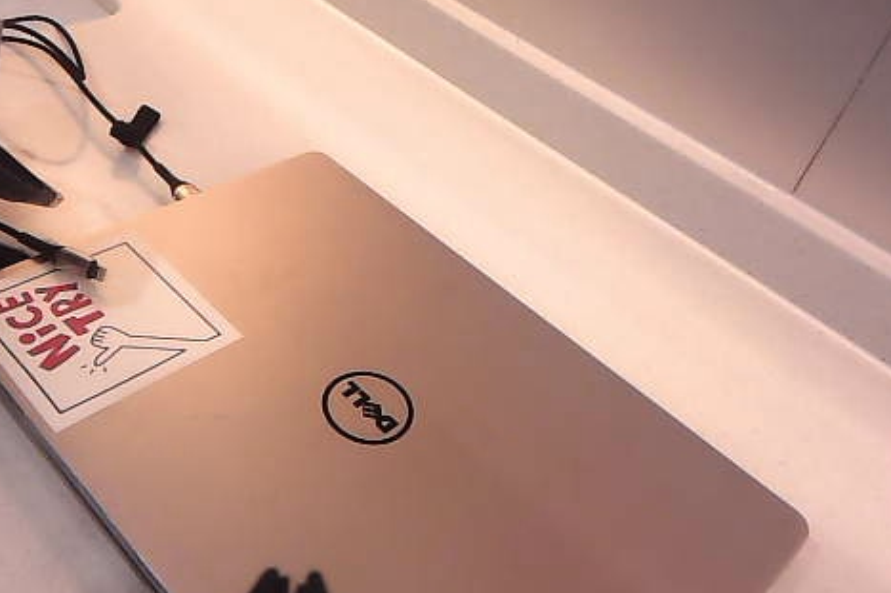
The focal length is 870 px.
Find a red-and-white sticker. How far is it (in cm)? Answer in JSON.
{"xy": [81, 342], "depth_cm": 37.6}
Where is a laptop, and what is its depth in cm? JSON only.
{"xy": [292, 388], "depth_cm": 37.7}
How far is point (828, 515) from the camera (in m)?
0.406
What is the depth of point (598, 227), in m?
0.542
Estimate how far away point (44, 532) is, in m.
0.331
